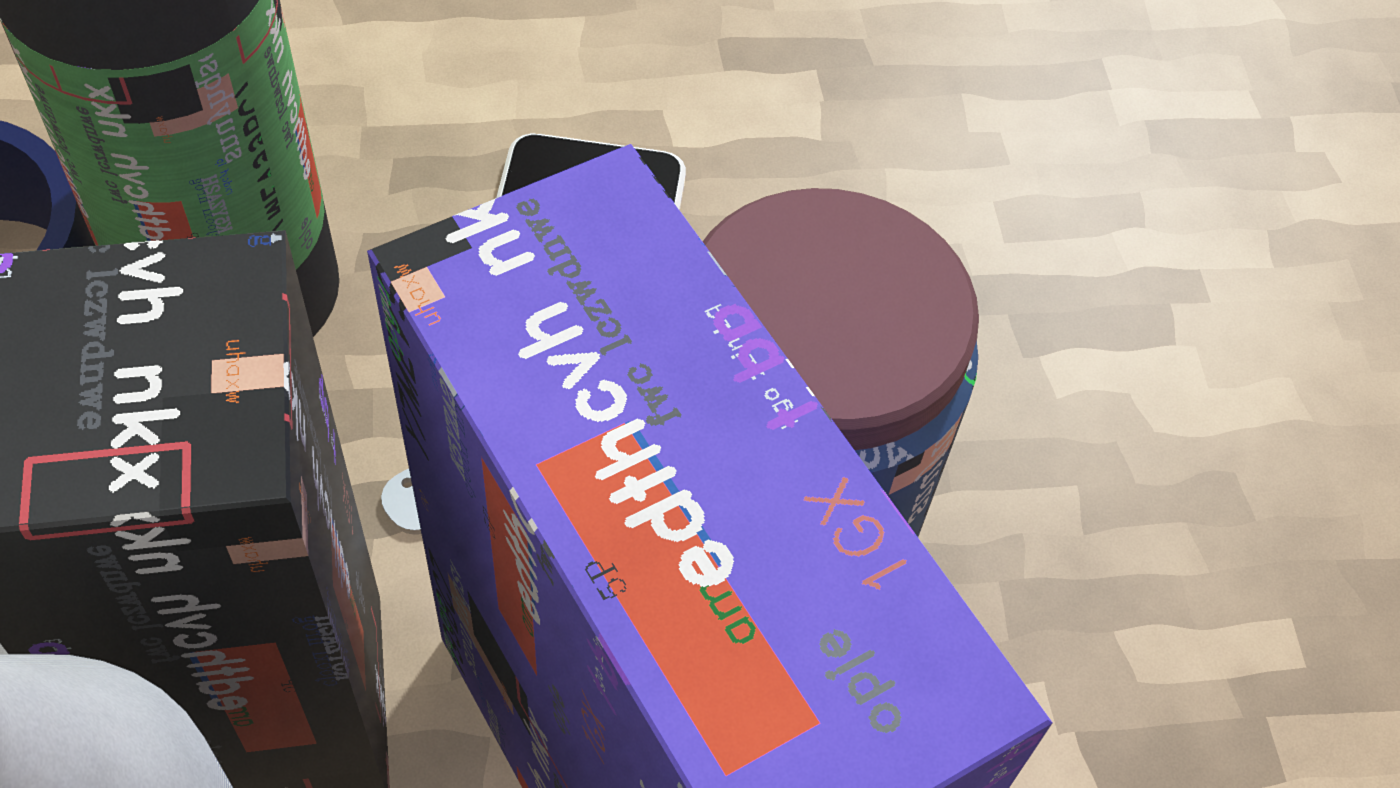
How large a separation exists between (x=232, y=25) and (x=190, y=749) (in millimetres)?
227

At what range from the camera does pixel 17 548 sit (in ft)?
1.043

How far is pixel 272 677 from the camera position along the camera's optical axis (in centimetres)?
38.8

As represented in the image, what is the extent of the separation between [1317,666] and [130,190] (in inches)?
15.83

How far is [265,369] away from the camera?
33.4 centimetres

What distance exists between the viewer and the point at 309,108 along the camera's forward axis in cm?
62.5

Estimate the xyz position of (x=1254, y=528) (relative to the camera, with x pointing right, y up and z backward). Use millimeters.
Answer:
(190, -46, -548)

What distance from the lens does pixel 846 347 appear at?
42.4 cm

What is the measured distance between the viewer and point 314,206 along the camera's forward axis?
0.532 metres

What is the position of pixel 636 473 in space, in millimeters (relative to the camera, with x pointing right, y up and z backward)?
(-12, -16, -312)

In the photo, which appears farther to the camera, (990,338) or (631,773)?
(990,338)

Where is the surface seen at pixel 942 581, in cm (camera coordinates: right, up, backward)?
(4.6, -3.6, -30.4)

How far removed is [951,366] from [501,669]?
0.143 metres

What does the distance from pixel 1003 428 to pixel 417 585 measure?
21.0 cm

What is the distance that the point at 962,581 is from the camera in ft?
1.742

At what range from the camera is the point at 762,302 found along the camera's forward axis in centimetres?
43.0

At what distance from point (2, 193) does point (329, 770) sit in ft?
0.866

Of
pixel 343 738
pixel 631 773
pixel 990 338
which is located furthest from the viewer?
pixel 990 338

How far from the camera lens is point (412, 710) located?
49.6 cm

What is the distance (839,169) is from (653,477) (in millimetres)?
335

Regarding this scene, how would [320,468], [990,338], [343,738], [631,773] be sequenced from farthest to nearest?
1. [990,338]
2. [343,738]
3. [320,468]
4. [631,773]

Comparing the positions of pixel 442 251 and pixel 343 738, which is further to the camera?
pixel 343 738
